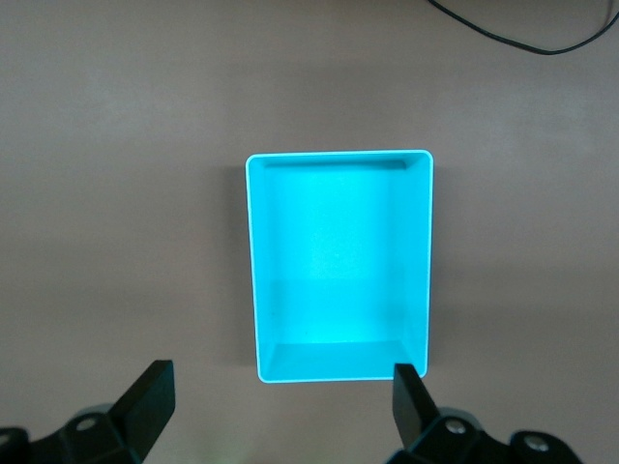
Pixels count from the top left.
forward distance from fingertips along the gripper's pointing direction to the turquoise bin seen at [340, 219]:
17 inches
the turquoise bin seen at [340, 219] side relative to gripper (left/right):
Right
